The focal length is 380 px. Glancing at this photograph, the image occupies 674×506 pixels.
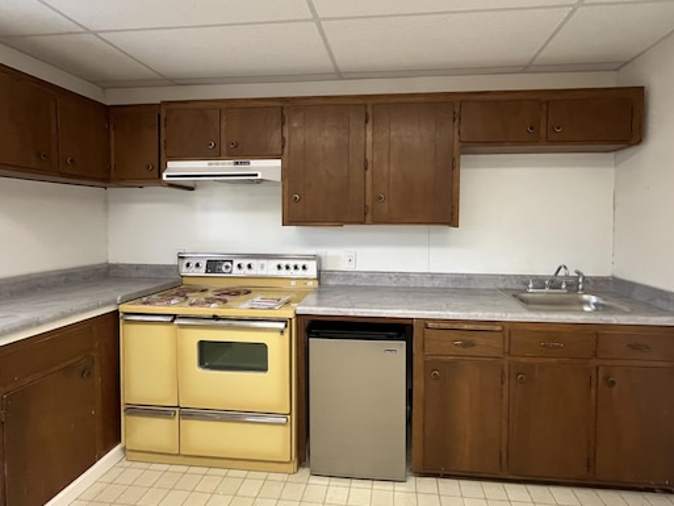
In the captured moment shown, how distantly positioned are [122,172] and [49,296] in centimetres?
86

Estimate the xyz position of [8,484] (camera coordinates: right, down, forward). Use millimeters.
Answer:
(-1323, 930, 1663)

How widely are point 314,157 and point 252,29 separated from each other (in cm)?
75

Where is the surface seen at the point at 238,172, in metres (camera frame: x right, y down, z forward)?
(-0.59, -0.49, 2.28)

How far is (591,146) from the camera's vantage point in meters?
2.11

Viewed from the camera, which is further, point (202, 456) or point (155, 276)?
point (155, 276)

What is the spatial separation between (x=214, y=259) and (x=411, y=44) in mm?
1875

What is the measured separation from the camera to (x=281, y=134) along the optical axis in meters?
2.30

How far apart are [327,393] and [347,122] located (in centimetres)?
154

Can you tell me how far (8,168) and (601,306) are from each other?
3.20m

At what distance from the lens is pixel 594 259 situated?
235cm

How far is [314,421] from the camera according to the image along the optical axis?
2.07 m

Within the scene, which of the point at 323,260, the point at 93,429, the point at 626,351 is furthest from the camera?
the point at 323,260

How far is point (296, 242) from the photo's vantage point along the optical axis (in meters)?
2.67

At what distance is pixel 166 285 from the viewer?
2.64 m

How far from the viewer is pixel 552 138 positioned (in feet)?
6.75

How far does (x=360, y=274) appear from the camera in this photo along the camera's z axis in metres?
2.61

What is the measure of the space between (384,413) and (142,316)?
1.43 meters

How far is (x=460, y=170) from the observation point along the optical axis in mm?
2319

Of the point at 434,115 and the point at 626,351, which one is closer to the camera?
the point at 626,351

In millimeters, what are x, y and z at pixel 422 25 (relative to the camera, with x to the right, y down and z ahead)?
(413, -1092, 1722)

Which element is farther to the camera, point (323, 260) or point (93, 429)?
point (323, 260)

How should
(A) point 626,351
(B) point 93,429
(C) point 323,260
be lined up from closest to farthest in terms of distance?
(A) point 626,351
(B) point 93,429
(C) point 323,260
